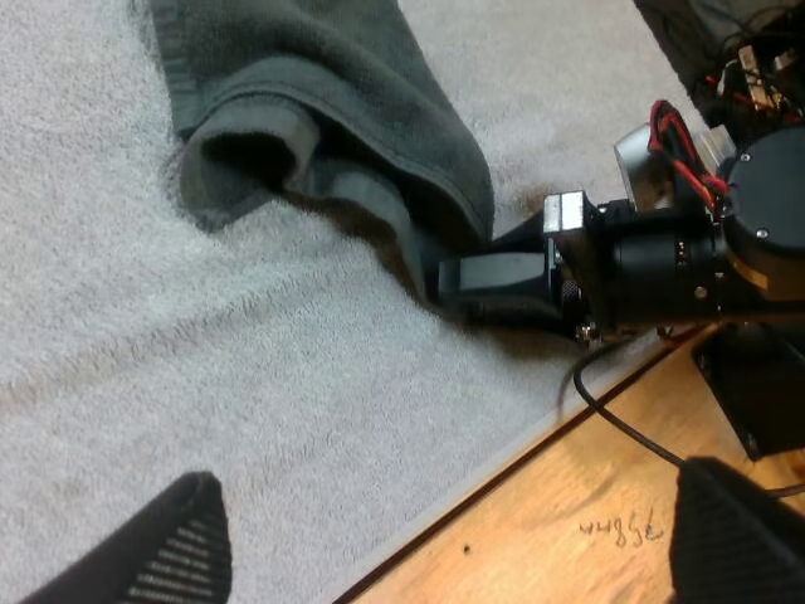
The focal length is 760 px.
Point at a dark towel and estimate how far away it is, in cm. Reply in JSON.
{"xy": [315, 100], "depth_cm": 40.1}
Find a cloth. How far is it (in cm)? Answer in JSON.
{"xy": [255, 351], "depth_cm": 38.4}
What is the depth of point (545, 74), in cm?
58.0
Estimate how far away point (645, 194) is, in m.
0.424
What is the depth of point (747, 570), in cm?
8.4
